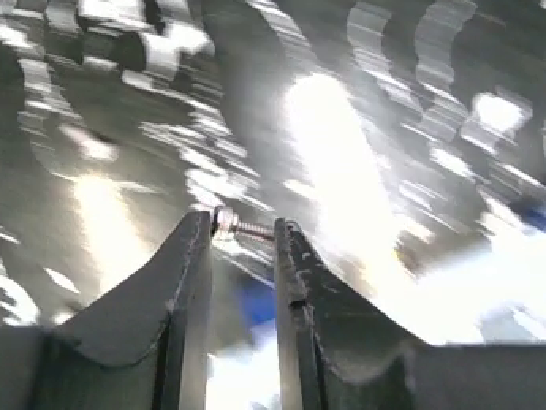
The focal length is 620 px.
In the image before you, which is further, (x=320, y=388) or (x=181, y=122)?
(x=181, y=122)

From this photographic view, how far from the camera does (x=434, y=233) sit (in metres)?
0.255

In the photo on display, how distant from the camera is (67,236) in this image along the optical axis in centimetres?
24.6

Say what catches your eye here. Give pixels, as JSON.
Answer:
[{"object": "small silvery screw", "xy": [244, 225]}]

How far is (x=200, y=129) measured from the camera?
0.783ft

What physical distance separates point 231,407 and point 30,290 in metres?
0.097

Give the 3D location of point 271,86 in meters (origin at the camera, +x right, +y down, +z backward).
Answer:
(-0.001, -0.046, -0.236)

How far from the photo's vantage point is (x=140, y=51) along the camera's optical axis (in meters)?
0.230

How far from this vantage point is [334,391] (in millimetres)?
55

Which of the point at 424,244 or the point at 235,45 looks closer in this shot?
the point at 235,45

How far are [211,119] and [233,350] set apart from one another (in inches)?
3.78

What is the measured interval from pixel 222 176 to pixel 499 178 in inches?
4.39

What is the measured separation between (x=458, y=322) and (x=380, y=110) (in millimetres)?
96

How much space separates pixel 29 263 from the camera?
24.8 centimetres

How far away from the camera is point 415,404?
4.2 cm

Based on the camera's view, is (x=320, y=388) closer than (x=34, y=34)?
Yes

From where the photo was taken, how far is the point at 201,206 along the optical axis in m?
0.246

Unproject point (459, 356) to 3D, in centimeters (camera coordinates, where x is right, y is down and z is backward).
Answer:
(1.0, 0.8, -3.5)
